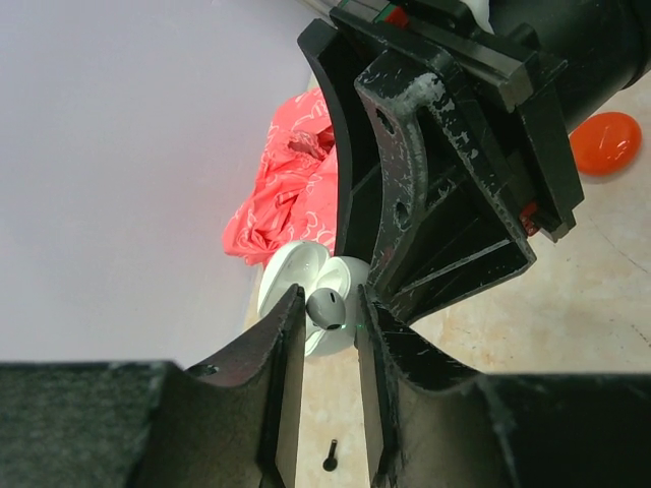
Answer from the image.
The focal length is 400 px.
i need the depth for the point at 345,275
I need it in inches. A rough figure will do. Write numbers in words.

Six inches

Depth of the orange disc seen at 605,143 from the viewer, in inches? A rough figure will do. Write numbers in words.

Eleven inches

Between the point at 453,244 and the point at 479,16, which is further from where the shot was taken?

The point at 453,244

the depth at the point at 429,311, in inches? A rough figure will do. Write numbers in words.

Seven inches

